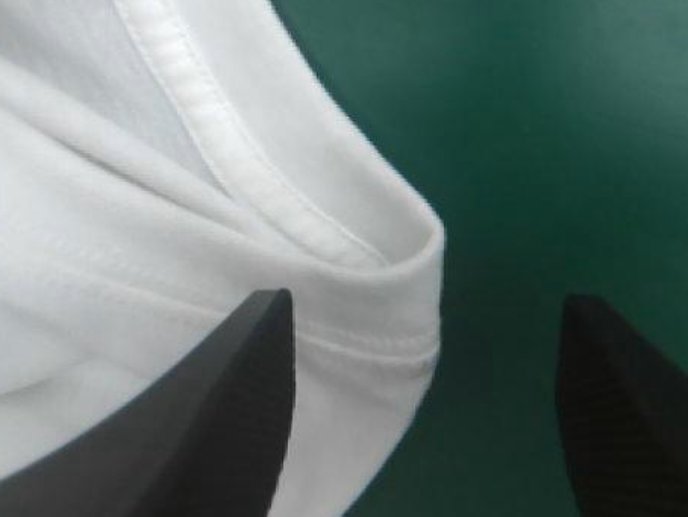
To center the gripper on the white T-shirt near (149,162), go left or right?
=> left
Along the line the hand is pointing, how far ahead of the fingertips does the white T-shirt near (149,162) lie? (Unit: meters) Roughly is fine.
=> around 0.02 m
